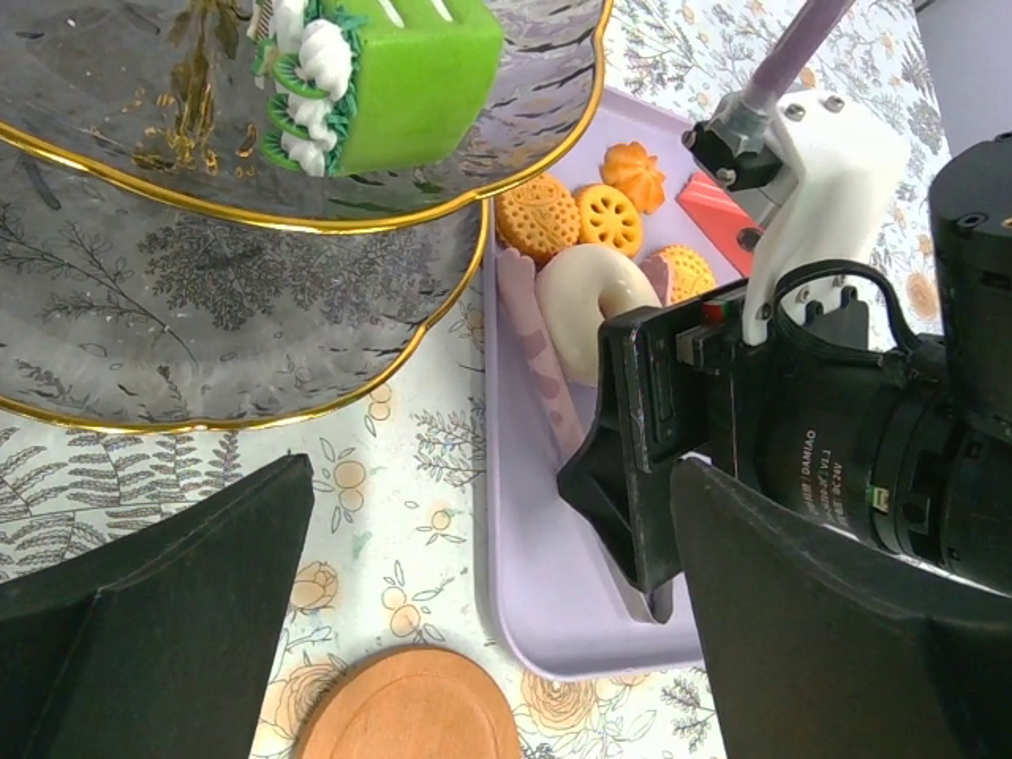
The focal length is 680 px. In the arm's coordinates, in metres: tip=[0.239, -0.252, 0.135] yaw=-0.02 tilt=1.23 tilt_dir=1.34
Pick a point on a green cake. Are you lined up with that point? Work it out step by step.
Green cake: pixel (383, 71)
Going straight down, the gripper lands at: (321, 523)
Error right in the image ≈ -0.039 m (measured in the arm's xy plane; from this camera angle, the point appears right of the landing spot)
Error up in the image ≈ 0.069 m
Image right, in the arm's axes = (cos(yaw), sin(yaw)) = (cos(-0.02), sin(-0.02)) = (1.000, -0.020)
Image up, in the arm's axes = (-sin(yaw), cos(yaw)) = (0.020, 1.000)
Move = error right × image right + error up × image up = -0.039 × (1.000, -0.020) + 0.069 × (0.020, 1.000) = (-0.038, 0.070) m
Goal = tip + move = (0.239, -0.252) + (-0.038, 0.070) = (0.201, -0.182) m
Length of the move = √((-0.038)² + 0.070²) = 0.080 m
Lined up (within 0.02 m)? 0.080 ≥ 0.02, so no
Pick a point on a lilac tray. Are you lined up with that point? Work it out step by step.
Lilac tray: pixel (573, 584)
Going straight down, the gripper lands at: (321, 523)
Error right in the image ≈ 0.115 m
Error up in the image ≈ -0.021 m
Image right, in the arm's axes = (cos(yaw), sin(yaw)) = (cos(-0.02), sin(-0.02)) = (1.000, -0.020)
Image up, in the arm's axes = (-sin(yaw), cos(yaw)) = (0.020, 1.000)
Move = error right × image right + error up × image up = 0.115 × (1.000, -0.020) + (-0.021) × (0.020, 1.000) = (0.115, -0.023) m
Goal = tip + move = (0.239, -0.252) + (0.115, -0.023) = (0.354, -0.275) m
Length of the move = √(0.115² + (-0.023)²) = 0.117 m
Lined up (within 0.02 m)? 0.117 ≥ 0.02, so no
